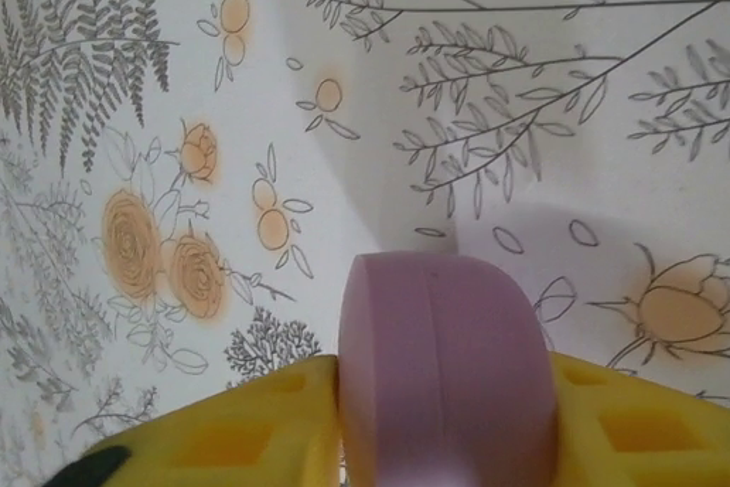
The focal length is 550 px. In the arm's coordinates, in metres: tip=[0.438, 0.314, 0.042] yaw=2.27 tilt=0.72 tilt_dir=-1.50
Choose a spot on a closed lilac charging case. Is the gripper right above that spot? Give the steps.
Closed lilac charging case: pixel (446, 371)
Spot straight below the gripper: (435, 382)
Offset right in the picture ≈ 0.012 m
Offset up in the picture ≈ 0.010 m
Picture right, in the arm's axes = (cos(yaw), sin(yaw)) = (cos(2.27), sin(2.27)) = (-0.644, 0.765)
Picture up, in the arm's axes = (-sin(yaw), cos(yaw)) = (-0.765, -0.644)
Move = offset right × picture right + offset up × picture up = 0.012 × (-0.644, 0.765) + 0.010 × (-0.765, -0.644) = (-0.015, 0.003) m
New position = tip + move = (0.438, 0.314) + (-0.015, 0.003) = (0.423, 0.317) m
Distance to move = √((-0.015)² + 0.003²) = 0.015 m
Lined up (within 0.02 m)? 0.015 < 0.02, so yes
